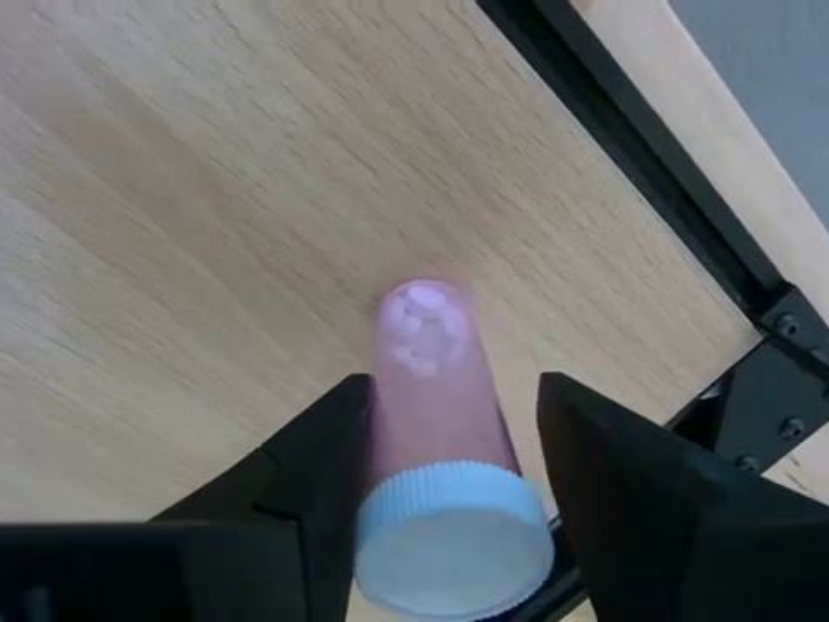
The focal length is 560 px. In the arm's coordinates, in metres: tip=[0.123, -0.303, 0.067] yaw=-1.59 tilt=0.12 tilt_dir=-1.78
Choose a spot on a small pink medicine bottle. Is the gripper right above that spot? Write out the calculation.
Small pink medicine bottle: pixel (436, 389)
Where the gripper would land: (469, 405)
Gap right in the picture ≈ -0.007 m
Gap up in the picture ≈ 0.009 m
Picture right, in the arm's axes = (cos(yaw), sin(yaw)) = (cos(-1.59), sin(-1.59)) = (-0.019, -1.000)
Picture up, in the arm's axes = (-sin(yaw), cos(yaw)) = (1.000, -0.019)
Move = gap right · picture right + gap up · picture up = -0.007 · (-0.019, -1.000) + 0.009 · (1.000, -0.019) = (0.009, 0.007) m
Target = tip + move = (0.123, -0.303) + (0.009, 0.007) = (0.132, -0.296) m
Distance to move = √(0.009² + 0.007²) = 0.011 m
Lined up (within 0.02 m)? 0.011 < 0.02, so yes
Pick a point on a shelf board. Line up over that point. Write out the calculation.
Shelf board: pixel (125, 225)
Where the gripper would land: (469, 405)
Gap right in the picture ≈ -0.066 m
Gap up in the picture ≈ 0.032 m
Picture right, in the arm's axes = (cos(yaw), sin(yaw)) = (cos(-1.59), sin(-1.59)) = (-0.019, -1.000)
Picture up, in the arm's axes = (-sin(yaw), cos(yaw)) = (1.000, -0.019)
Move = gap right · picture right + gap up · picture up = -0.066 · (-0.019, -1.000) + 0.032 · (1.000, -0.019) = (0.033, 0.065) m
Target = tip + move = (0.123, -0.303) + (0.033, 0.065) = (0.156, -0.238) m
Distance to move = √(0.033² + 0.065²) = 0.073 m
Lined up to begin with (within 0.02 m)? 0.073 ≥ 0.02, so no
